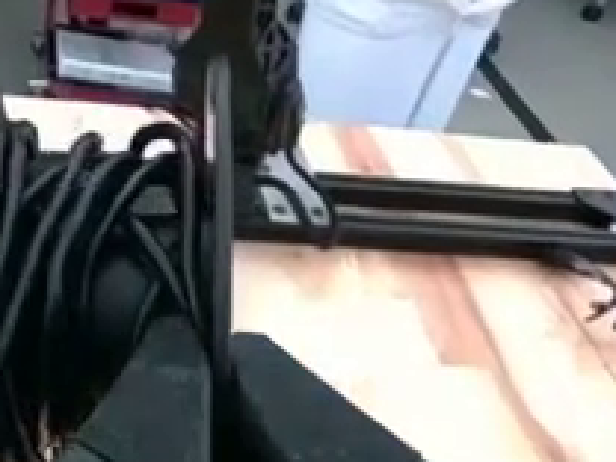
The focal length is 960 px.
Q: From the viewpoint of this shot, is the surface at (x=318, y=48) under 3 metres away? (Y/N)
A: Y
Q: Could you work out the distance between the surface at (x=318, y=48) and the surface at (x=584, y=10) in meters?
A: 2.00 metres
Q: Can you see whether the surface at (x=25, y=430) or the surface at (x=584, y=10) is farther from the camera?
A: The surface at (x=584, y=10)
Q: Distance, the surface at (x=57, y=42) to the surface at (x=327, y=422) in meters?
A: 2.26 metres
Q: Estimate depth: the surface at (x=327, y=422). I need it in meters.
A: 0.08 metres
